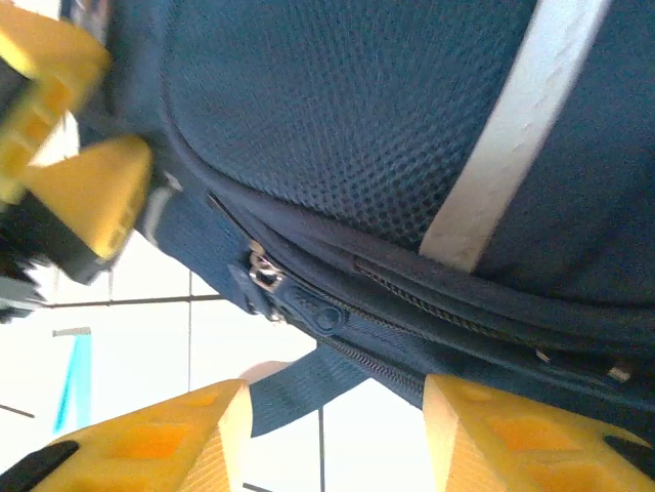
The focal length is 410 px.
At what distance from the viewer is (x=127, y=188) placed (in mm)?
203

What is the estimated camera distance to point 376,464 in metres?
0.17

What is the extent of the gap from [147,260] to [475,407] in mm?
265

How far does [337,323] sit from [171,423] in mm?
72

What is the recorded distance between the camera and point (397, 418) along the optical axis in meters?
0.17

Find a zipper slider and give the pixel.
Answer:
[264,275]

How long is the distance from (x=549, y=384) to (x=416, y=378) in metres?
0.04

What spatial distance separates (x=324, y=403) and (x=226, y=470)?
0.12 meters

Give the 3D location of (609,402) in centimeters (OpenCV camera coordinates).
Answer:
(6.3, 3.4, 9.0)

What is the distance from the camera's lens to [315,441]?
7.51 inches

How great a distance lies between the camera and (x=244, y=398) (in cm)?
8.7

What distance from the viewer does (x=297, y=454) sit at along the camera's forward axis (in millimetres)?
196

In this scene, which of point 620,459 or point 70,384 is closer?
point 620,459

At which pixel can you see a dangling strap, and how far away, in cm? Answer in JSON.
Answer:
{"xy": [297, 384], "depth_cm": 19.7}

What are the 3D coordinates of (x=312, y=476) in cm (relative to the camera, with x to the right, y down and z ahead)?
(-0.7, 10.7, 19.0)

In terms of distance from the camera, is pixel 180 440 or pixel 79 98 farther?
pixel 79 98

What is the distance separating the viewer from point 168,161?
197 mm

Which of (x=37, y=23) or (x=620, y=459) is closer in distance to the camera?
(x=620, y=459)

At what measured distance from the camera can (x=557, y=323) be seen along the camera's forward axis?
0.08 metres
